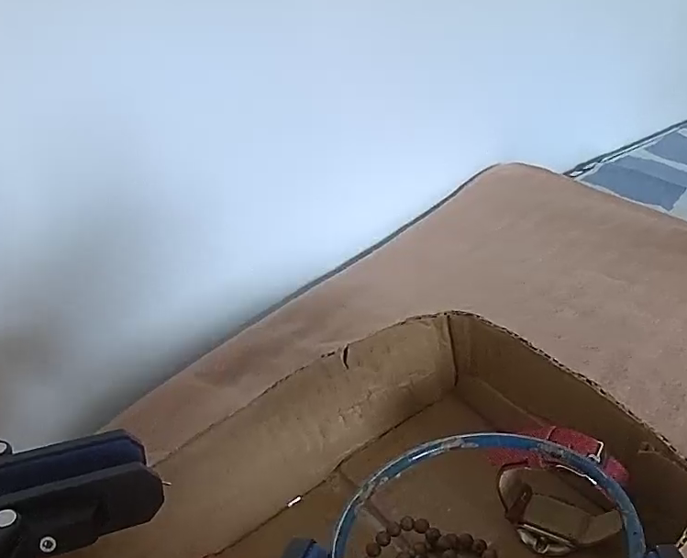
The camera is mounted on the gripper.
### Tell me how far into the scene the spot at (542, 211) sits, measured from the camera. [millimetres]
476mm

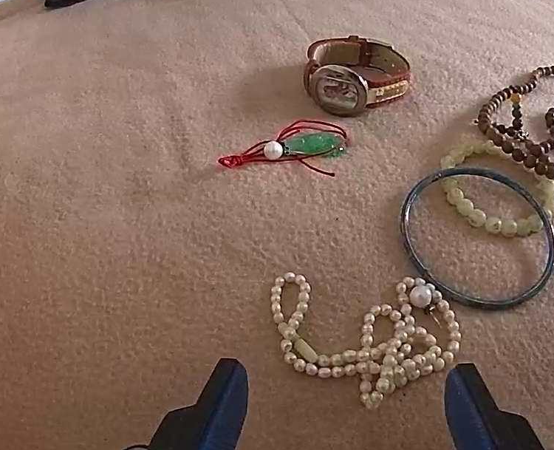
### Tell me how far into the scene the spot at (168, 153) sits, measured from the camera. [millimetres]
221mm

